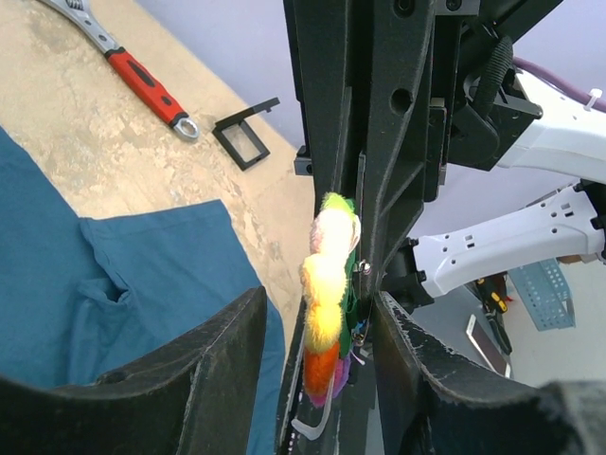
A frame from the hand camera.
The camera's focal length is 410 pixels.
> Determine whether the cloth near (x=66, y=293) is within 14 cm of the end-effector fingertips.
No
